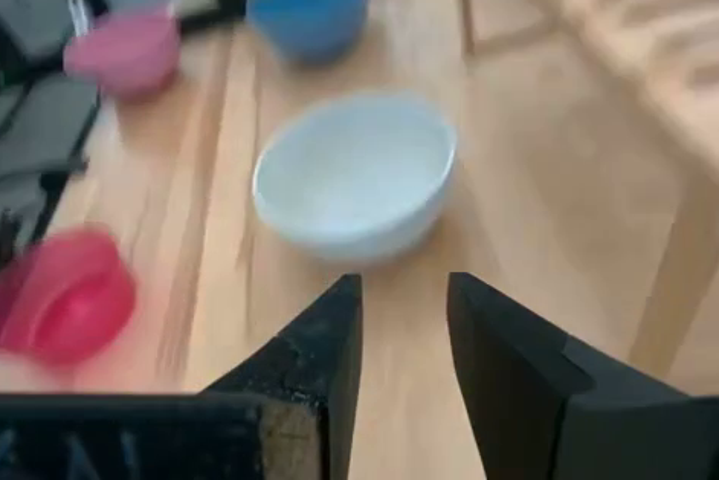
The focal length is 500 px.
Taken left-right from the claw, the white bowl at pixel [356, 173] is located 0.9 centimeters left.
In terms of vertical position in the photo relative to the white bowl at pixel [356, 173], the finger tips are further down.
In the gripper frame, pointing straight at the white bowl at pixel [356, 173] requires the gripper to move down.
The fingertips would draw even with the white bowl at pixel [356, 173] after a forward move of 29.8 centimeters.
